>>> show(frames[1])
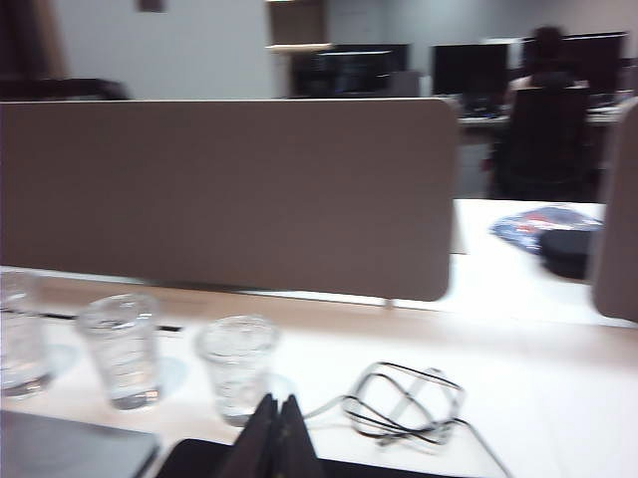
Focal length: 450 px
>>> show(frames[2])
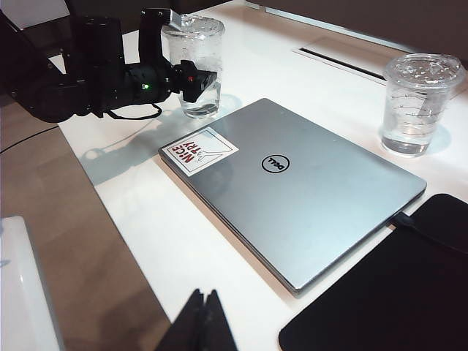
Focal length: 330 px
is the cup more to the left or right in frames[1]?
left
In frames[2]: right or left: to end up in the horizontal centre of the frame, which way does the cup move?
left
